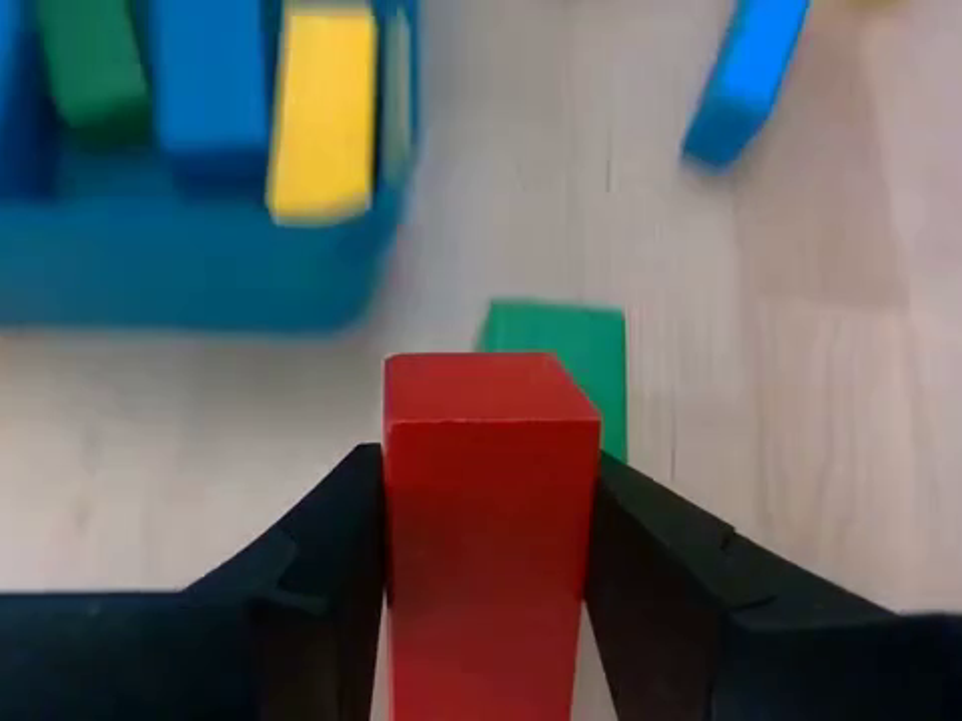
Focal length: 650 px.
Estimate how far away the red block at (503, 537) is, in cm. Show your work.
Actual size ≈ 2.7 cm
Opposite edges: (389, 537), (586, 537)
Size in the image = 586 - 389 = 197 px
Depth = focal length × actual size / size in the image = 650 × 2.7 / 197 = 8.9 cm
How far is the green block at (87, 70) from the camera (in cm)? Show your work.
Actual size ≈ 2.4 cm
Opposite edges: (50, 78), (141, 61)
Size in the image = √((141 - 50)² + (78 - 61)²) = 93 px
Depth = focal length × actual size / size in the image = 650 × 2.4 / 93 = 16.8 cm
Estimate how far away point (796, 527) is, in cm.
15.6
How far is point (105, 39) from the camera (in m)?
0.174
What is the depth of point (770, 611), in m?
0.057
